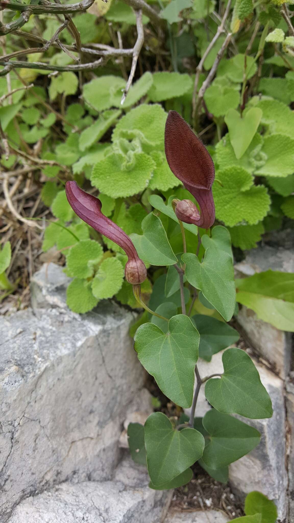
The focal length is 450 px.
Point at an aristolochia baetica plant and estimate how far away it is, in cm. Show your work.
Pixel: (186, 322)
Edges: (168, 116), (215, 477)
Apparent size = √((215 - 168)² + (477 - 116)²) = 364 px
Real size ≈ 15.5 cm
Depth = focal length × real size / apparent size = 450 × 15.5 / 364 = 19.2 cm
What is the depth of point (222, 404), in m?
0.191
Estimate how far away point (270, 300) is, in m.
0.255
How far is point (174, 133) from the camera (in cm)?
17.0
